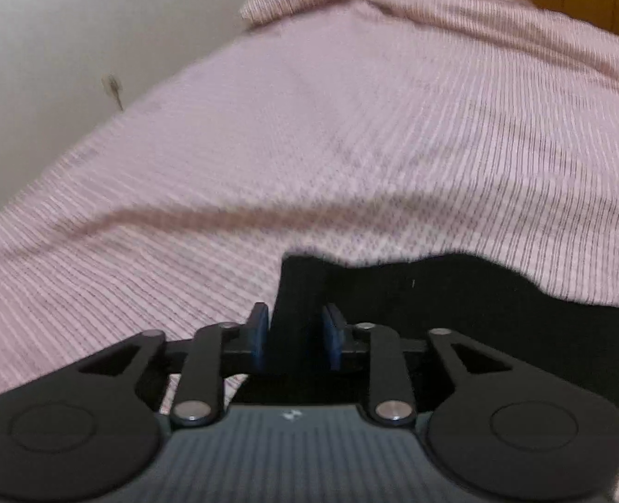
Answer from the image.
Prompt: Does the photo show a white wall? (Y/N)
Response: Y

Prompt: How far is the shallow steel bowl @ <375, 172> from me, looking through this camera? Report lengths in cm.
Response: No shallow steel bowl visible

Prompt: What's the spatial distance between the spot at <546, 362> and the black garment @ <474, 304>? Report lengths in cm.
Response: 5.8 centimeters

